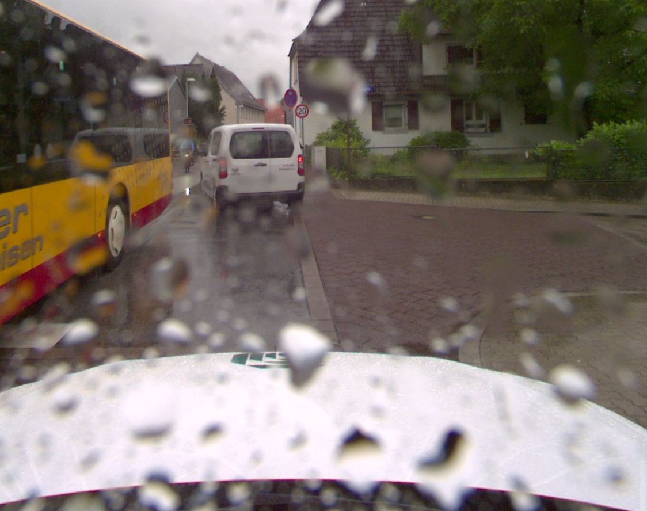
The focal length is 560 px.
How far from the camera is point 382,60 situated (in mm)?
24940

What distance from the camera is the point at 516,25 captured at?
16760mm

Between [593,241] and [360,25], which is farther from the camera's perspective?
[360,25]

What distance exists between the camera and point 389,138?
24.6 metres

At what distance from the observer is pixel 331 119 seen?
2413cm

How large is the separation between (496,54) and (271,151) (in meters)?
13.9

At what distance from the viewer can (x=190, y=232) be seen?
29.3 feet

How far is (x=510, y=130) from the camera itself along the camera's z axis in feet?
82.1

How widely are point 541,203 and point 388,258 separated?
7.49 meters

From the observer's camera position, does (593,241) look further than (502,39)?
No

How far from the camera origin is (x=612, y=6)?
18025 millimetres

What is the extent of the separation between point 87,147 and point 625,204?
1209 cm

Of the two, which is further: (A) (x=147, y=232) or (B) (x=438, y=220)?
(B) (x=438, y=220)

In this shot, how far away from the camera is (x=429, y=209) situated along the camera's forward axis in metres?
12.1

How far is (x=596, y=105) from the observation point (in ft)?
72.4

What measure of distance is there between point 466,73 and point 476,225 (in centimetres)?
1426

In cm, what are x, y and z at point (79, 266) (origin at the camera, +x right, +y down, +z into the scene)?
(-237, 11, 532)

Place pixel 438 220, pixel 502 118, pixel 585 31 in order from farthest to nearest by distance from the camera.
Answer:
pixel 502 118
pixel 585 31
pixel 438 220

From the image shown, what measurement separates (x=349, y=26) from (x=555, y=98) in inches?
389

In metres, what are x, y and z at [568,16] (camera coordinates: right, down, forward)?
(8.84, -8.53, 19.87)

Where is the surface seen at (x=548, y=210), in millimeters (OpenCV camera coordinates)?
(4864, -1055, 12771)

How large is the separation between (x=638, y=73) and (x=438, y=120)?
766 cm

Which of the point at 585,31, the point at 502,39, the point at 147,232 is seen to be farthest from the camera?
the point at 585,31
